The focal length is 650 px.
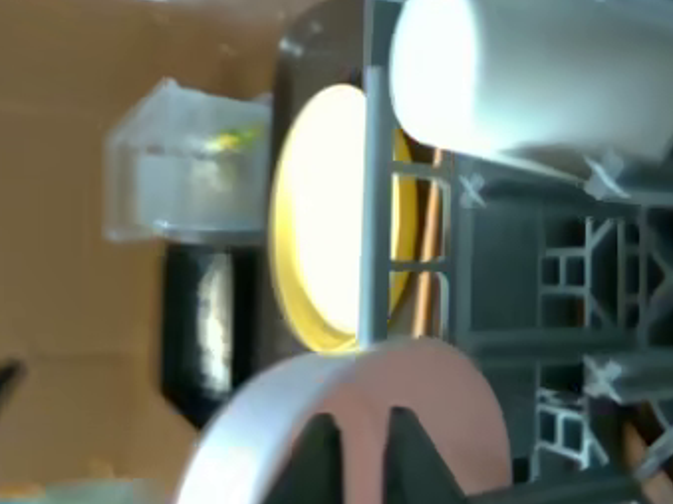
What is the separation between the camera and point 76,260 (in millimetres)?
1072

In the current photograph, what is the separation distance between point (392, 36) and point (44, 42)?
0.952 m

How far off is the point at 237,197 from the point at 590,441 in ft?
1.269

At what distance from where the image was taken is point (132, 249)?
111.0 centimetres

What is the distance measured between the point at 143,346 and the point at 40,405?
0.192m

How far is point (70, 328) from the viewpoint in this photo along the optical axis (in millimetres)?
1075

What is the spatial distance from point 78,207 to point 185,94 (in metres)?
0.604

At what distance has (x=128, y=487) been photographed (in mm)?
1147

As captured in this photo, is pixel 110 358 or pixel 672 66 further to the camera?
pixel 110 358

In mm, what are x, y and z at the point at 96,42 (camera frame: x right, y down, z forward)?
(-400, -350, 1066)

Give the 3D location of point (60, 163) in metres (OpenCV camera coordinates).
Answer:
(-0.450, -0.145, 1.052)

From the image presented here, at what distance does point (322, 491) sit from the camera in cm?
7.0

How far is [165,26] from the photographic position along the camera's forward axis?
1023mm

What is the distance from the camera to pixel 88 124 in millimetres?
1068

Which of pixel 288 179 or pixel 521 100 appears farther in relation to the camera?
pixel 288 179

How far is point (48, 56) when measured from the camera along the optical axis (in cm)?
103.4

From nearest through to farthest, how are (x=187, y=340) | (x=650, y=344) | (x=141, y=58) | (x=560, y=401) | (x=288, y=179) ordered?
(x=650, y=344)
(x=560, y=401)
(x=288, y=179)
(x=187, y=340)
(x=141, y=58)

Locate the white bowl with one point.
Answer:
(257, 469)
